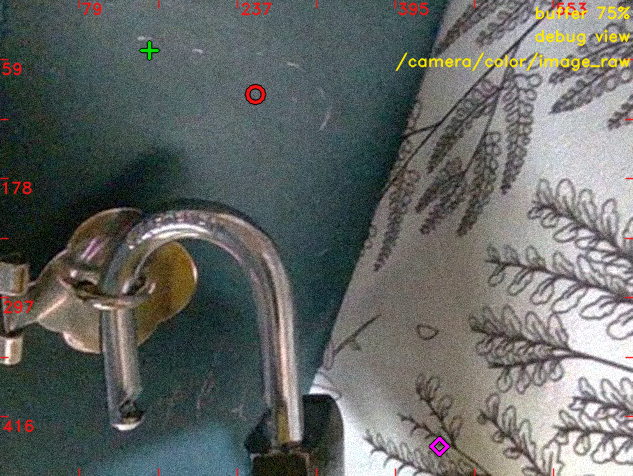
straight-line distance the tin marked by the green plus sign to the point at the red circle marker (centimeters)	1.5
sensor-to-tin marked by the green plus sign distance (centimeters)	7.7
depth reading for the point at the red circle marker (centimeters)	8.8
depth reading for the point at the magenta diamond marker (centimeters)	10.4
